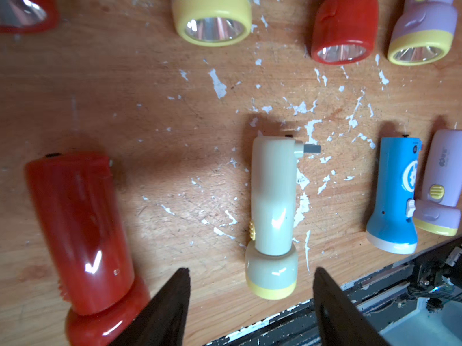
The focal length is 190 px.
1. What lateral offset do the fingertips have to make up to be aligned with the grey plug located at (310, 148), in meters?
Close to 0.047 meters to the right.
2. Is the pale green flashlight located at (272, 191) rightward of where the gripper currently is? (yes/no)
Yes.
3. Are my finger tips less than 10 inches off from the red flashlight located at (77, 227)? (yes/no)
Yes.
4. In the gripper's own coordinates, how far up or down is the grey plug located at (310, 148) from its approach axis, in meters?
Go 0.032 meters up.
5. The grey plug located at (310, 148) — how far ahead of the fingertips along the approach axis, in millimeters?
Roughly 79 millimeters ahead of the tips.
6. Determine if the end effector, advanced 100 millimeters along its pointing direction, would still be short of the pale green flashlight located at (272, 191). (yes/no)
No.
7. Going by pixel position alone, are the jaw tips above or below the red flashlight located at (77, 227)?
The jaw tips appear below the red flashlight located at (77, 227) in the image.
